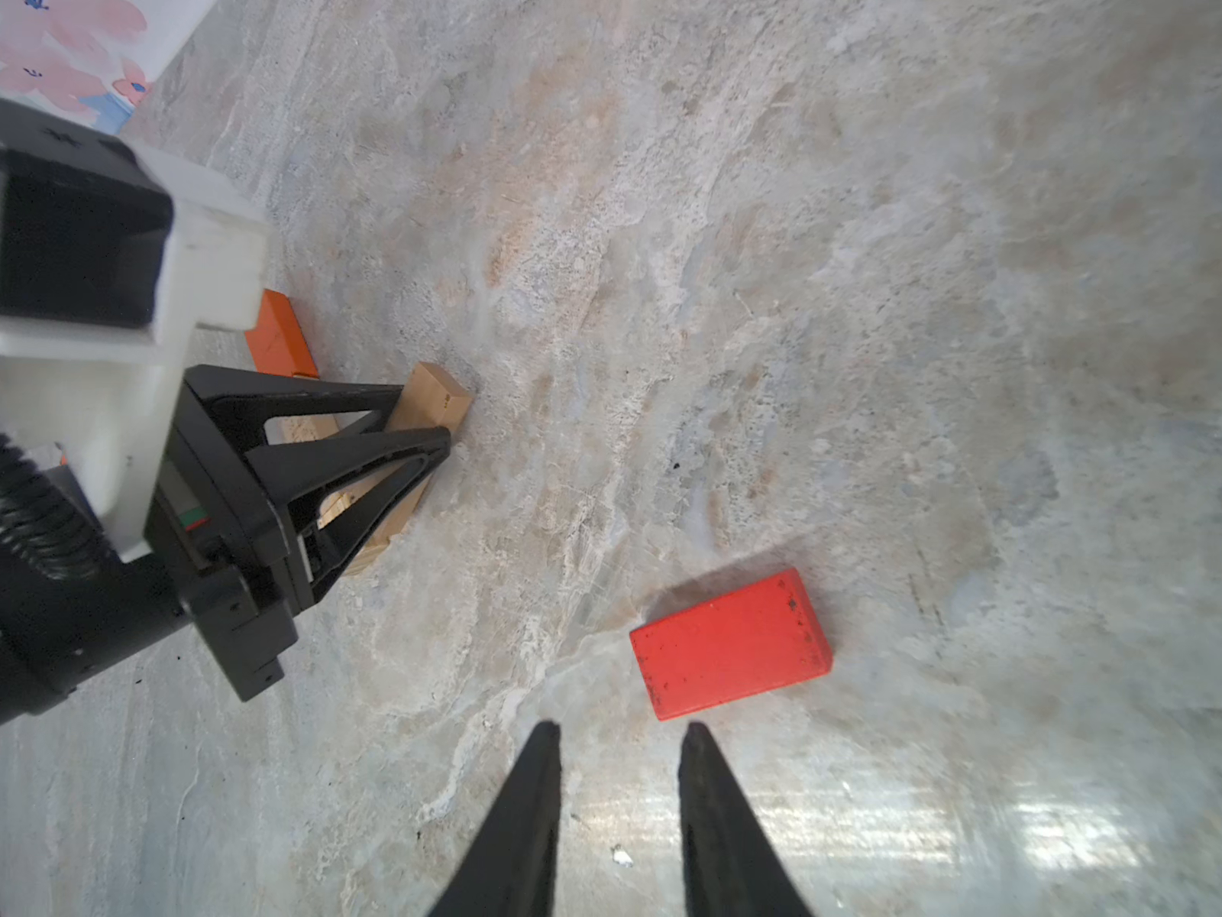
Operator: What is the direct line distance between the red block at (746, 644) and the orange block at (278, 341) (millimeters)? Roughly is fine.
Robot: 291
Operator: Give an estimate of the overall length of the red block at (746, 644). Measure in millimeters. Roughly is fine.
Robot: 62
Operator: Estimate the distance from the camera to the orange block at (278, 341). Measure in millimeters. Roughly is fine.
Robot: 291
